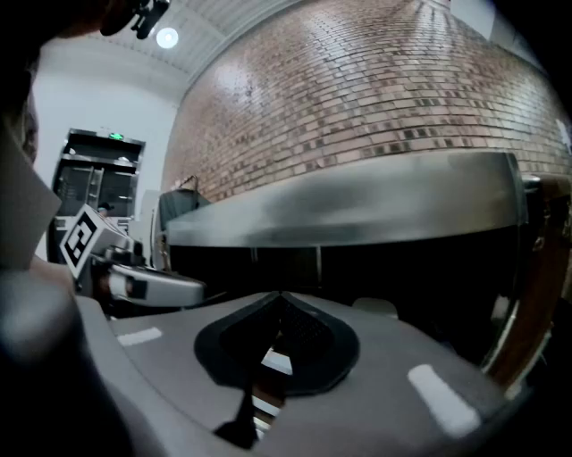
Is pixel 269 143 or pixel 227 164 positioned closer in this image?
pixel 269 143

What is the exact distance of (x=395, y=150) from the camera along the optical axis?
1.426 feet

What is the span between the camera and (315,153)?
24.42 inches

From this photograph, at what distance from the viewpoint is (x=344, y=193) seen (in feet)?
0.34

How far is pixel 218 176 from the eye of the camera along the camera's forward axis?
1052 mm

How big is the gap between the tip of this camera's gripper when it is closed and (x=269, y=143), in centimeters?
88.5

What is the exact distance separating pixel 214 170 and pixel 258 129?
561 millimetres

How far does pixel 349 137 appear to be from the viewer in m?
0.53

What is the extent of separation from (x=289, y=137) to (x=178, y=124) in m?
3.05

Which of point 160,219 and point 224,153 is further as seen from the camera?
point 224,153

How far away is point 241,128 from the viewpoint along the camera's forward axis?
35.88 inches

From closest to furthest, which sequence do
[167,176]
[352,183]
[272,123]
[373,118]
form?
[352,183]
[373,118]
[272,123]
[167,176]

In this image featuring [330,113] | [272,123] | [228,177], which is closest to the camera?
[330,113]

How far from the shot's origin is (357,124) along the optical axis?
20.00 inches

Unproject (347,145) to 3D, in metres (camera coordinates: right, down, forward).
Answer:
(0.290, -0.373, 0.541)

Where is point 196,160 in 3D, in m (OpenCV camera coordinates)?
(-1.029, -0.764, 1.311)

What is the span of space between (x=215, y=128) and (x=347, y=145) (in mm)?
1321

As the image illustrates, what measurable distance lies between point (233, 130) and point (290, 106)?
0.55 meters

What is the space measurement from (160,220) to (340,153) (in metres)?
1.10

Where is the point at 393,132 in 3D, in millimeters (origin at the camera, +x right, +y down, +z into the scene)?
(485, -416, 429)

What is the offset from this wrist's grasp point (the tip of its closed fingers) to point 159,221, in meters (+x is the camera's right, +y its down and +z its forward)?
(-0.781, -0.078, 0.561)

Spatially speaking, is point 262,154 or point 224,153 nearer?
point 262,154

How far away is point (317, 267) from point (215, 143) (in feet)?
4.53

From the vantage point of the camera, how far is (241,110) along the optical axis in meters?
0.92

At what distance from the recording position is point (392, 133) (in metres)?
0.43

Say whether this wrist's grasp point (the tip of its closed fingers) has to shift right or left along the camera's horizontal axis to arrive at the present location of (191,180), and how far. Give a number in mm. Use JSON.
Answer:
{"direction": "left", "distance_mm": 731}
